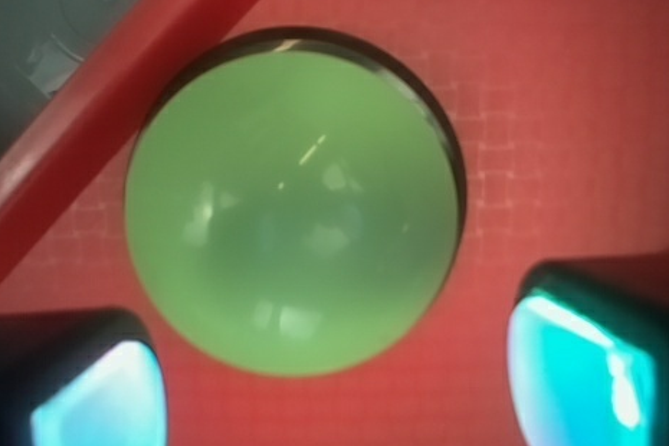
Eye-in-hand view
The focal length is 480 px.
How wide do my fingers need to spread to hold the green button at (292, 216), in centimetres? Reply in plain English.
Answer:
Measured across, the green button at (292, 216) comes to 7.0 centimetres.
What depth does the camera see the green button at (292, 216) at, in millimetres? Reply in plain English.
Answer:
The camera sees the green button at (292, 216) at a depth of 97 millimetres.
